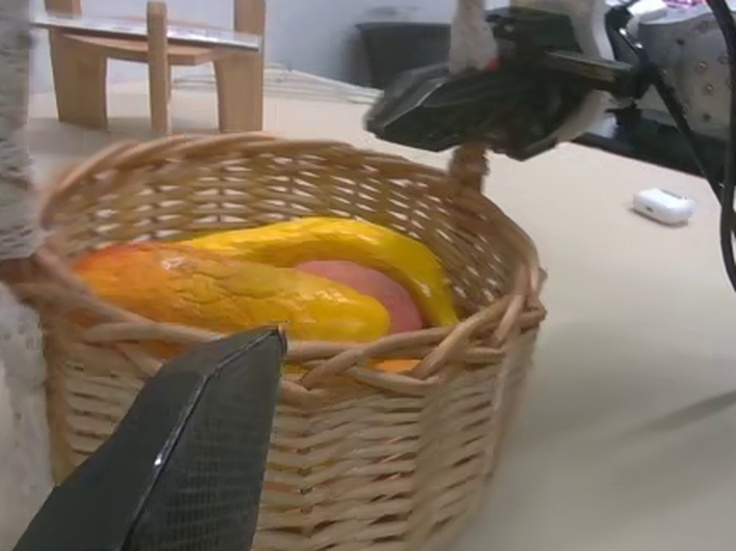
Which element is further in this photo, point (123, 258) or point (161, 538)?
point (123, 258)

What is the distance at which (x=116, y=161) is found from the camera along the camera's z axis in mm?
322

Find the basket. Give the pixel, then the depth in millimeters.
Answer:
(318, 449), 188 millimeters

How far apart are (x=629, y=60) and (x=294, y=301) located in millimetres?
197

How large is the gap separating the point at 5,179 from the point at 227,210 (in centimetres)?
17.6

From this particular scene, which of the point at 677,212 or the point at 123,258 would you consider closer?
the point at 123,258

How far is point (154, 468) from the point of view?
6.4cm

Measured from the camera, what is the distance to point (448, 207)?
1.076ft

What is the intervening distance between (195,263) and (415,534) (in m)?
0.124

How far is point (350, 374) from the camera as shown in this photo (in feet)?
0.582

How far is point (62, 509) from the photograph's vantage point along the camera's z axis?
6.2 centimetres

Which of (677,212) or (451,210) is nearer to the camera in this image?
(451,210)

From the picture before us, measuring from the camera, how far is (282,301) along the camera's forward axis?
0.241m

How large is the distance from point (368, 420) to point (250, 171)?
205 mm

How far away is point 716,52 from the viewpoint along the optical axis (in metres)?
0.302

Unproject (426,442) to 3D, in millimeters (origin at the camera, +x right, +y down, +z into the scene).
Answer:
(18, 52, 207)

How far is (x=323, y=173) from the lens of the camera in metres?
0.364

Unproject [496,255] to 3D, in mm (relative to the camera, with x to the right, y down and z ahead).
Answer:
(57, -9, 296)
